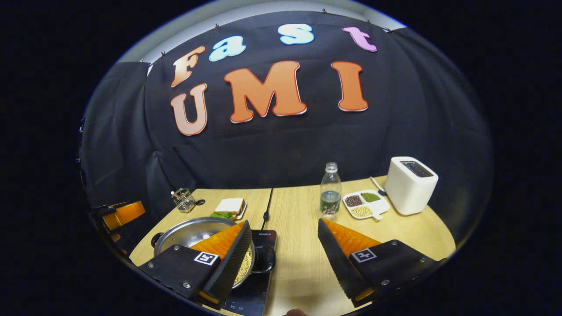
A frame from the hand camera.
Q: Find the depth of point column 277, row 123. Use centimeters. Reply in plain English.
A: The distance from the camera to point column 277, row 123 is 60.9 centimeters.
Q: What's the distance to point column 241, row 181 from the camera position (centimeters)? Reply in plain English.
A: The camera sees point column 241, row 181 at a depth of 72.2 centimeters.
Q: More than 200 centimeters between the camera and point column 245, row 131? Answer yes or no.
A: No
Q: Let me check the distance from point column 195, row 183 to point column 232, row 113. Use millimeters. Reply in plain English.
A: Going straight from point column 195, row 183 to point column 232, row 113 covers 561 millimeters.
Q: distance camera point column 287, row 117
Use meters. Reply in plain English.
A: Point column 287, row 117 has a depth from the camera of 0.595 meters.
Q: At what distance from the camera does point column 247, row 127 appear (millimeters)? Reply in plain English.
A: Point column 247, row 127 appears at a camera distance of 607 millimeters.
